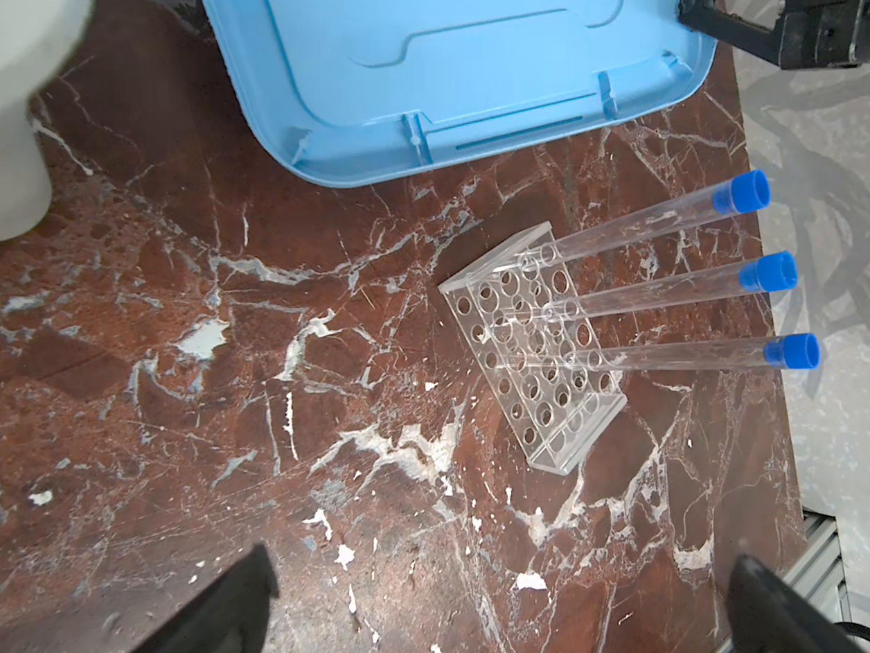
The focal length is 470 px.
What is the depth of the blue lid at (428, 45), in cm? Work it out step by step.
True span ≈ 24.9 cm
Endpoints: (219, 45), (714, 45)
Span in pixels = 714 - 219 = 495 px
Distance = focal length * true span / span in pixels = 470 * 24.9 / 495 = 23.6 cm
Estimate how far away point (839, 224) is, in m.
0.546
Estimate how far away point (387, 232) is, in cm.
27.3
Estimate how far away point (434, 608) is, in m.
0.273
